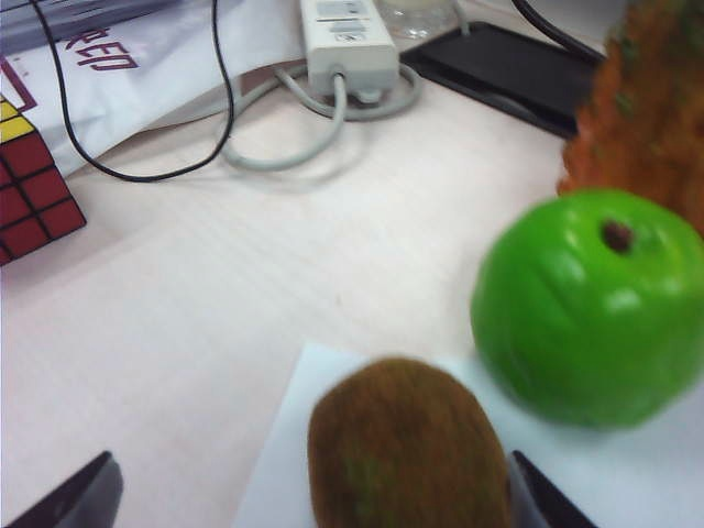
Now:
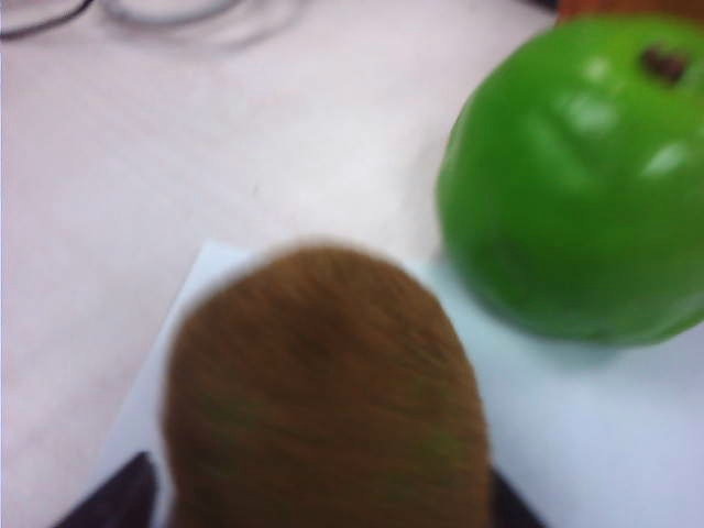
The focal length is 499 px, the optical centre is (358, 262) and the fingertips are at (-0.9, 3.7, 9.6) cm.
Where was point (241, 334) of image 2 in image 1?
[357, 420]
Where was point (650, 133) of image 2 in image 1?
[608, 284]
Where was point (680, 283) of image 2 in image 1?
[635, 385]
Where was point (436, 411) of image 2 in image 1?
[482, 469]
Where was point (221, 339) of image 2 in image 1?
[345, 423]
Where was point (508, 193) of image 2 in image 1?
[516, 321]
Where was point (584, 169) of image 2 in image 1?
[564, 309]
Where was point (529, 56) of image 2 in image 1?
[529, 225]
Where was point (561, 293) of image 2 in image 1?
[556, 391]
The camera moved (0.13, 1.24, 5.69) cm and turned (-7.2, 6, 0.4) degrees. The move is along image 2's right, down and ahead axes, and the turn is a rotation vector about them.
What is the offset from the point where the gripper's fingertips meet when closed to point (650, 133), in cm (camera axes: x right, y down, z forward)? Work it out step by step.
Match in image 1: (608, 284)
Lens distortion: small
Without the rotation = (608, 284) rotated by (7.2, -6, -0.4) degrees = (546, 220)
Parallax in x = 546 - 650 = -104 px
Pixels from centre = 546 - 358 = 188 px
Depth = (focal length * move right - pixels from centre * move ahead) / parallax = (499 * 0.13 - 188 * 5.69) / (-104) = (64.87 - 1069.72) / (-104) = -1004.85 / (-104) = 9.7 cm
Right of the camera = (x - centre x) * depth / focal length = (650 - 358) * 9.7 / 499 = 5.7 cm
Down from the camera = (y - centre y) * depth / focal length = (133 - 262) * 9.7 / 499 = -2.5 cm
Offset = (right, down, depth) - fingertips = (5.7, -2.5, 9.7) - (-0.9, 3.7, 9.6) = (6.6, -6.2, 0.1) cm
Between the fingers? no
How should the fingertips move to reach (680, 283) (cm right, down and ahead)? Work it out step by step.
Match in image 1: (635, 385)
Lens distortion: small
Without the rotation = (635, 385) rotated by (7.2, -6, -0.4) degrees = (566, 314)
Parallax in x = 566 - 680 = -114 px
Pixels from centre = 566 - 358 = 208 px
Depth = (focal length * move right - pixels from centre * move ahead) / parallax = (499 * 0.13 - 208 * 5.69) / (-114) = (64.87 - 1183.52) / (-114) = -1118.65 / (-114) = 9.8 cm
Right of the camera = (x - centre x) * depth / focal length = (680 - 358) * 9.8 / 499 = 6.3 cm
Down from the camera = (y - centre y) * depth / focal length = (283 - 262) * 9.8 / 499 = 0.4 cm
Offset = (right, down, depth) - fingertips = (6.3, 0.4, 9.8) - (-0.9, 3.7, 9.6) = (7.2, -3.3, 0.2) cm
Between the fingers? no
